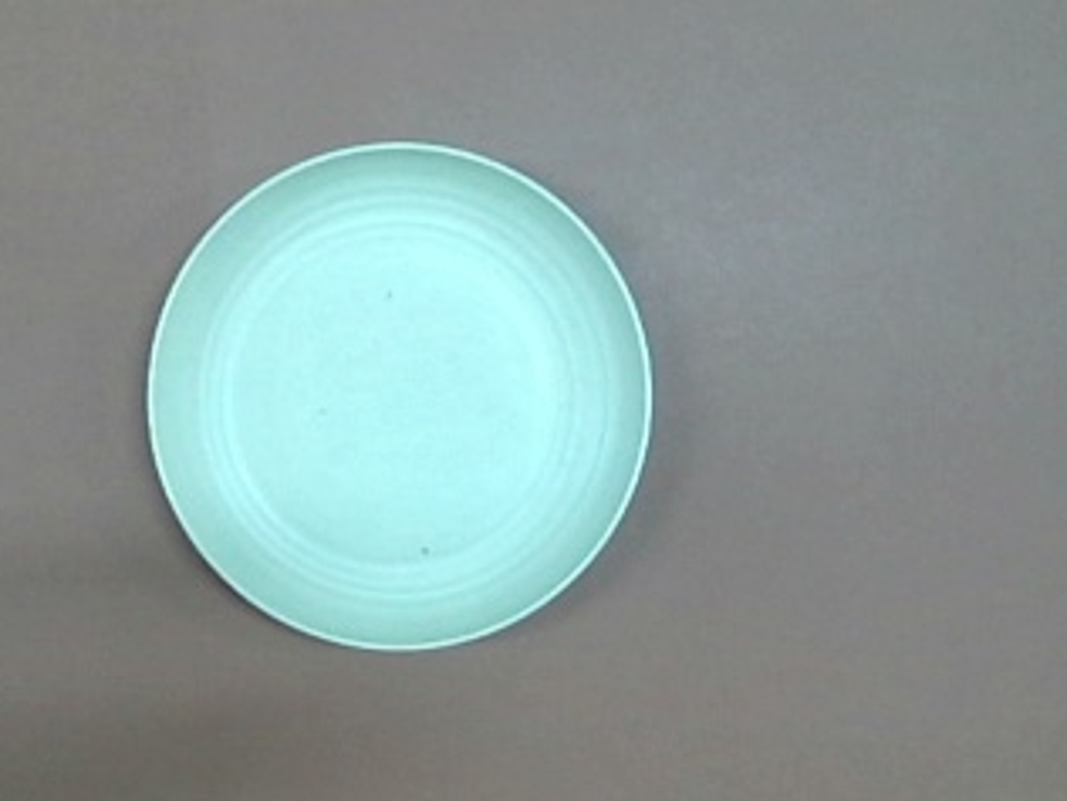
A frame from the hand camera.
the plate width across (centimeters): 22.5
